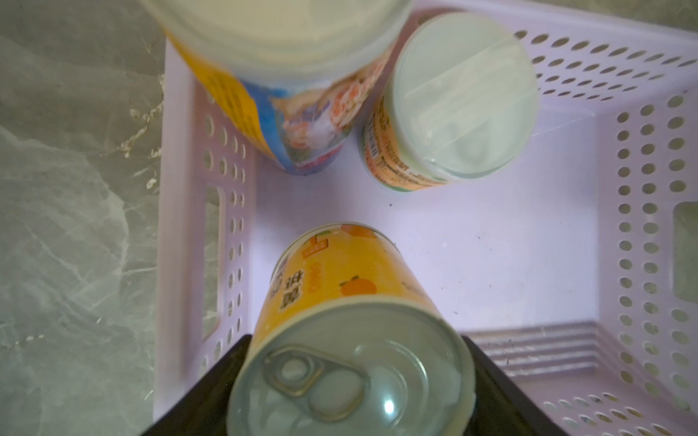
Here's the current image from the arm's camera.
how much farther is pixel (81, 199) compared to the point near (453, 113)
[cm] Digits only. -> 4.8
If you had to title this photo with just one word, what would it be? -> Containers
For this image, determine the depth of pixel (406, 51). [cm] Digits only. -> 10.9
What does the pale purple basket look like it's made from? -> It looks like it is made of plastic.
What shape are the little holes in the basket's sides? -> Small rounded ovals
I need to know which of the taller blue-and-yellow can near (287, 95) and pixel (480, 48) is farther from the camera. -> pixel (480, 48)
